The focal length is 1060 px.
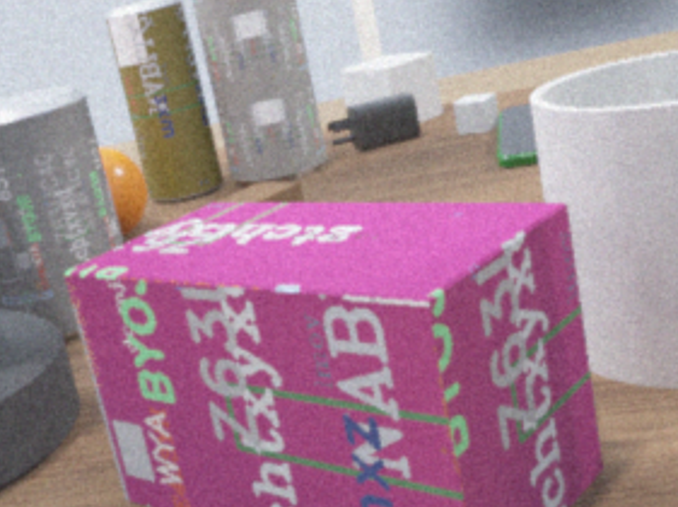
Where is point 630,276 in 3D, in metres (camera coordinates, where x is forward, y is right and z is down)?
(0.332, 0.087, 0.007)

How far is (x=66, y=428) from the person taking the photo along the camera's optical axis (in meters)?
0.373

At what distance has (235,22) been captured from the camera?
67.2 cm

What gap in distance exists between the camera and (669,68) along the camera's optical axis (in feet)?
1.268

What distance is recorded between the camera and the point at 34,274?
0.467 meters

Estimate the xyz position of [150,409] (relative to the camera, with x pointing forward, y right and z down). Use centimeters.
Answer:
(30.1, -5.4, 4.5)

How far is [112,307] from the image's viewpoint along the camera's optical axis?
0.969 feet

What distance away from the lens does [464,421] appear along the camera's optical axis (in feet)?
0.789

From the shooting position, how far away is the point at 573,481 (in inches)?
11.17

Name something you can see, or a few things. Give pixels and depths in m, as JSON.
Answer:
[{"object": "box", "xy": [351, 380], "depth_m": 0.249}, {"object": "can", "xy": [27, 199], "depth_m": 0.458}, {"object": "charger", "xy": [380, 121], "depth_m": 0.745}]

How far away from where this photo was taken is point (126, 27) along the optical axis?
2.219 ft
